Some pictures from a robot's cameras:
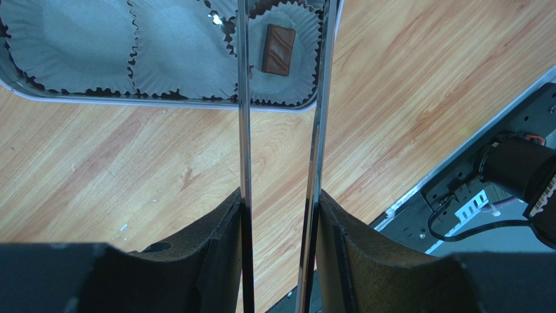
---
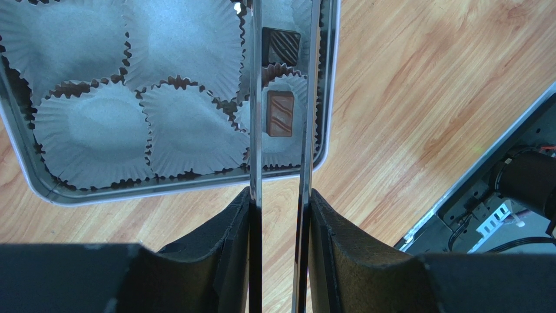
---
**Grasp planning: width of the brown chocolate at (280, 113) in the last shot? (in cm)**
2.0 centimeters.

